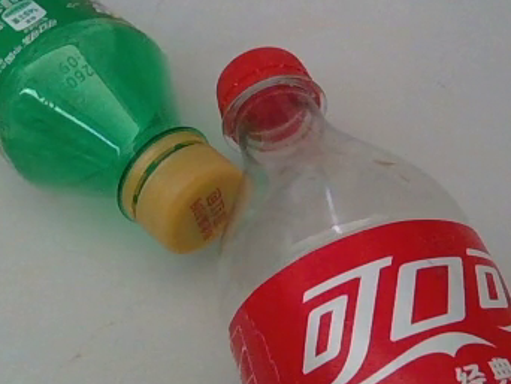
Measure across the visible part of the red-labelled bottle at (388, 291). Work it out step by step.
Actual size ≈ 5.9 cm
Edge pixels: (229, 333), (497, 264)
Apparent size = √((497 − 229)² + (333 − 264)²) = 277 px
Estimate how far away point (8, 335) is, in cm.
18.1
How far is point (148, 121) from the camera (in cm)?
16.7
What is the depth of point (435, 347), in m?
0.104
